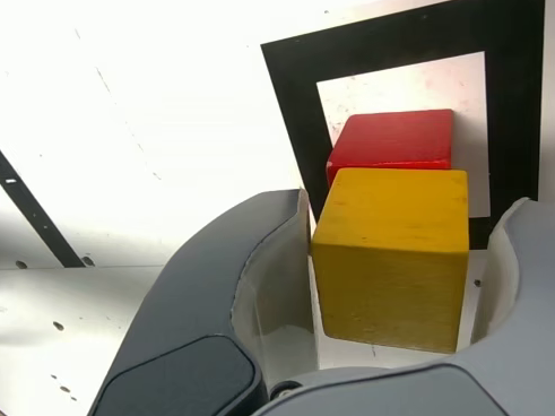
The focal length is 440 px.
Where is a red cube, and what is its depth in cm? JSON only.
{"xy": [396, 139], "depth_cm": 15.4}
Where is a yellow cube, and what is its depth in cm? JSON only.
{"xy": [391, 256], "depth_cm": 11.1}
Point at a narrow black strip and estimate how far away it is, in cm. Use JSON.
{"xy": [1, 165], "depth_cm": 25.1}
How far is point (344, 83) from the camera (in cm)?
17.0
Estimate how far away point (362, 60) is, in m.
0.163
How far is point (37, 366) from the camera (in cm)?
41.6
